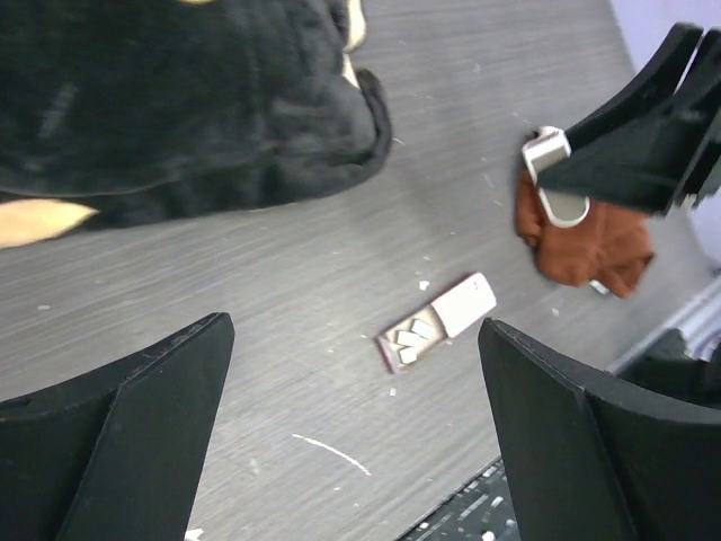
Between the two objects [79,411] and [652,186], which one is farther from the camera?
[652,186]

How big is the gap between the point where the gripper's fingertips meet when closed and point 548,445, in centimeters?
7.2

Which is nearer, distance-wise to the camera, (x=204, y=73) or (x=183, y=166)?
(x=204, y=73)

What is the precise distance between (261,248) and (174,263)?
2.72 inches

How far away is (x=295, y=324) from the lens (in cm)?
37.0

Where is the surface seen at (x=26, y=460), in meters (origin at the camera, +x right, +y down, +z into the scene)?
(-0.043, 0.024, 0.057)

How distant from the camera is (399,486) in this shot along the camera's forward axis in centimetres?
39.0

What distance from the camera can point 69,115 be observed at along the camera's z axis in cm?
20.8

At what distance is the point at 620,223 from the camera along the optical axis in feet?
1.611

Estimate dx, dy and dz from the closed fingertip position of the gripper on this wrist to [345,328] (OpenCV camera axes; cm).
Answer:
(-1.1, 3.2, 24.0)

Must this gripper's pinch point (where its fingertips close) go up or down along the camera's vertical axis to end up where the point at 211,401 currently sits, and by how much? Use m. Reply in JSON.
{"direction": "down", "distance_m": 0.021}

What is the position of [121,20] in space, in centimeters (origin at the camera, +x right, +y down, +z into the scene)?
(-10.7, -11.3, 19.5)

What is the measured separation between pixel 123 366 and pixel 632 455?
0.097m

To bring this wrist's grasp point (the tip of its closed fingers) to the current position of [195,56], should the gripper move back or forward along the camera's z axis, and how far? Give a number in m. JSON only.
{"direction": "forward", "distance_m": 0.074}

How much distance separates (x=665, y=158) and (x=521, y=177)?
0.790 ft

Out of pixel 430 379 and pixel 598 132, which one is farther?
pixel 430 379

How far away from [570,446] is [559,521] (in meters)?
0.018

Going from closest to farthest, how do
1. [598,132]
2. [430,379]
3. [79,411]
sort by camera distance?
[79,411] < [598,132] < [430,379]

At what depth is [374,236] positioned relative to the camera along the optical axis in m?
0.417

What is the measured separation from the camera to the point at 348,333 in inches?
15.34

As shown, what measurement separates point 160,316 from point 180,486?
24.3cm

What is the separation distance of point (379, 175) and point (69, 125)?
10.64 inches

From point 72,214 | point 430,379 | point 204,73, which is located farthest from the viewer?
point 430,379

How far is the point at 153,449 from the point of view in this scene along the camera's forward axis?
92mm

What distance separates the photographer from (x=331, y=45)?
0.935 feet

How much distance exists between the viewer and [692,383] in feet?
1.593

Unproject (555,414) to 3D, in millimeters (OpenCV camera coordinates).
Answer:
(41, 29, 91)
